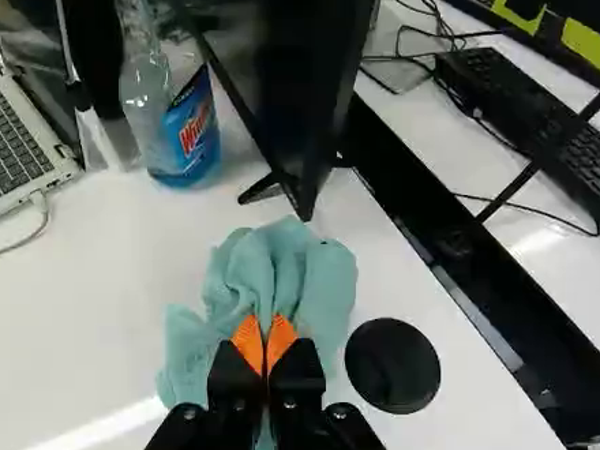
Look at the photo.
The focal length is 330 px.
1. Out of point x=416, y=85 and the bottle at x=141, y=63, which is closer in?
bottle at x=141, y=63
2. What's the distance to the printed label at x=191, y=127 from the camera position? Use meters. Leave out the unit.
0.363
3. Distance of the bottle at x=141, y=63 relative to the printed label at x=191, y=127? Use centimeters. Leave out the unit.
7.5
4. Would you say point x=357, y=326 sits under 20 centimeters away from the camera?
No.
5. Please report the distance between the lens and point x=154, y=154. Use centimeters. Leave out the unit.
36.5
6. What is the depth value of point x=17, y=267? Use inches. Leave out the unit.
12.9
